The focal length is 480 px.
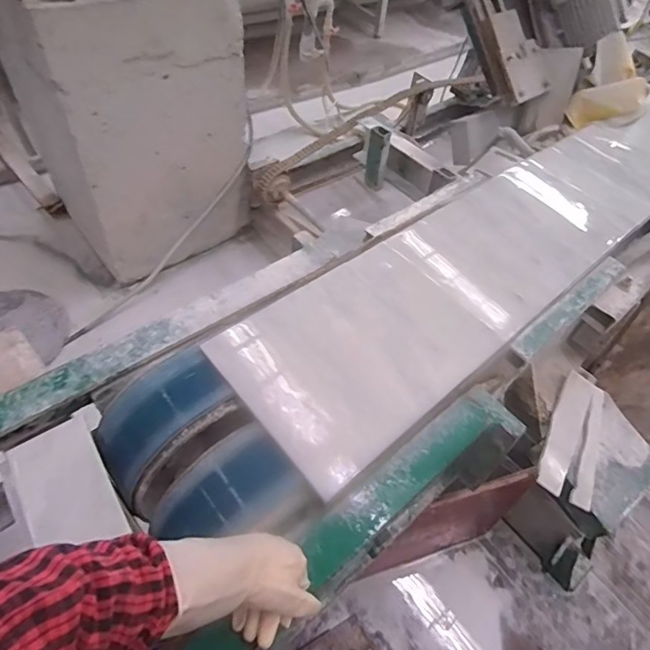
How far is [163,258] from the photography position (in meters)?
1.682

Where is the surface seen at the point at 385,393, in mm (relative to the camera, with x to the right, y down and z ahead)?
(94, 102, 739)

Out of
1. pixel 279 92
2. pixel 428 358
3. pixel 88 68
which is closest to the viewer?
pixel 428 358

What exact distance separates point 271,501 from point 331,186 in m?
1.659

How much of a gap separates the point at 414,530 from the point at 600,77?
126.1cm

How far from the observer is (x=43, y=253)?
1.820 metres

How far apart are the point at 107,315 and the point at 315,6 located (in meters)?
1.549

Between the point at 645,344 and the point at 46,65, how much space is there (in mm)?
1593

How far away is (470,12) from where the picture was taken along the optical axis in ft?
4.202

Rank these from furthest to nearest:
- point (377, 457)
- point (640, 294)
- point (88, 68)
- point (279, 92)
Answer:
point (279, 92) > point (88, 68) > point (640, 294) > point (377, 457)

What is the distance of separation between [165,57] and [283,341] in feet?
3.291

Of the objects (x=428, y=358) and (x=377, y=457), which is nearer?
(x=377, y=457)

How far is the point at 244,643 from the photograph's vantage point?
56.5 centimetres

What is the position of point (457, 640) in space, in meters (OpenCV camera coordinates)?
(0.324, 0.756, 1.207)

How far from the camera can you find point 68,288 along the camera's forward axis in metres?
1.805

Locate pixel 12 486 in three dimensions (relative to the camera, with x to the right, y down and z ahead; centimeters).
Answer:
(-40.0, 20.6, 66.0)

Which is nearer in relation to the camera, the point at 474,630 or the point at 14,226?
the point at 474,630

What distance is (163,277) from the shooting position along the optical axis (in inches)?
70.08

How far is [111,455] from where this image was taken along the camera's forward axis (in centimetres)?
71.2

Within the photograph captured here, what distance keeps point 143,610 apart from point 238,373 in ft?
1.214

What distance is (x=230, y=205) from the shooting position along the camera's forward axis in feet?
5.845

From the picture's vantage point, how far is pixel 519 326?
0.816 m

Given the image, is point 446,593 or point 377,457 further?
point 446,593
